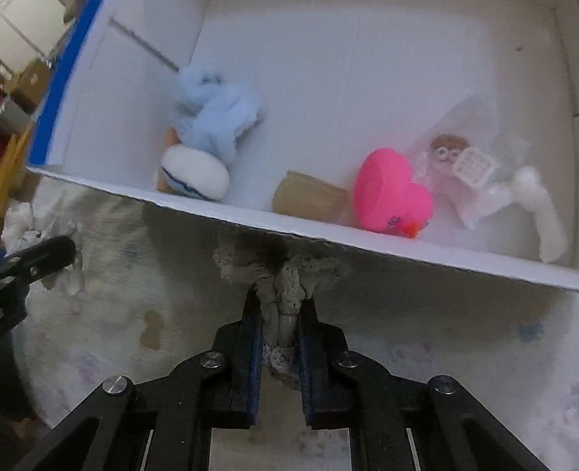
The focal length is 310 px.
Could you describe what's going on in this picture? A black gripper is pointed toward a white, open-topped container holding a handful of small items, including a rounded bright pink object, a light blue one and something clear and see-through. Between the gripper's fingers there is a pale, wispy, blurry shape. The surface underneath is pale and mottled with darker patches.
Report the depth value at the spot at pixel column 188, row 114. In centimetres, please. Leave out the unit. 19.7
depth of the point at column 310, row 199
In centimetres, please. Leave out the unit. 19.2
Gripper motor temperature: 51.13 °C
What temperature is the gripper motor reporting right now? 51.13 °C
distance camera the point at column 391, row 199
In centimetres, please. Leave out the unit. 16.3
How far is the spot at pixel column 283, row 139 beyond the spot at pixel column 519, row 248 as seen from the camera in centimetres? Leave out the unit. 5.4
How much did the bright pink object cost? The photo can't tell me what it cost.
